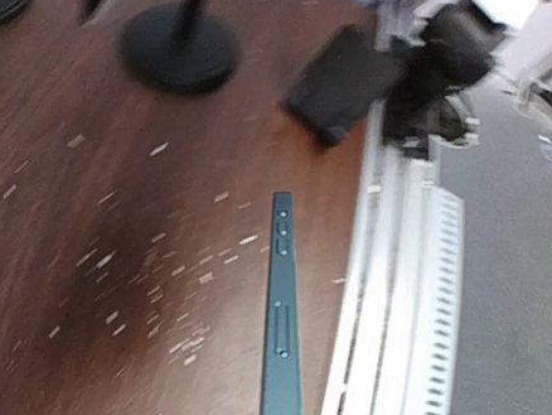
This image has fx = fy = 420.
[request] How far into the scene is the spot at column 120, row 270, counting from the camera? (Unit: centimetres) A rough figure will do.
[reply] 28 centimetres.
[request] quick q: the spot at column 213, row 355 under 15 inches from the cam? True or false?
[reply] true
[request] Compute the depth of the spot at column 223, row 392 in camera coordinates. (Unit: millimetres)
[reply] Maybe 276 millimetres.
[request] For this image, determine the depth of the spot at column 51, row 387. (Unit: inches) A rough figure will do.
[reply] 9 inches.
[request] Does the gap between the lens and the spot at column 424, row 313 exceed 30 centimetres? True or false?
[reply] true
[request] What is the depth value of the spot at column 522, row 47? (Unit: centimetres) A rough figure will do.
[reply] Somewhere near 60 centimetres.
